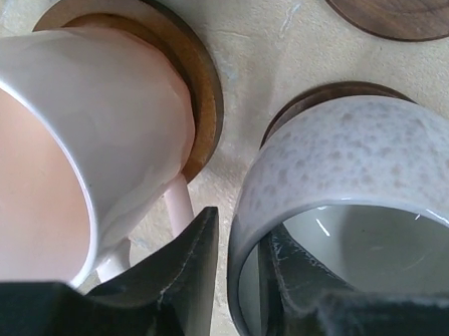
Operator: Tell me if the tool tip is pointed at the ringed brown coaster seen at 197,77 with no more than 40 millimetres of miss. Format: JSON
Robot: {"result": true}
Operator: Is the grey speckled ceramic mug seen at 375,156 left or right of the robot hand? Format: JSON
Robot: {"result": "right"}
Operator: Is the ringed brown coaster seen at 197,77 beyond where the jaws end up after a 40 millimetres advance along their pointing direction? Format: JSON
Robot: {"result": true}
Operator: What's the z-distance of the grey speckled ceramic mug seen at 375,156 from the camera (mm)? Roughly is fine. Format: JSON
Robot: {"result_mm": 104}
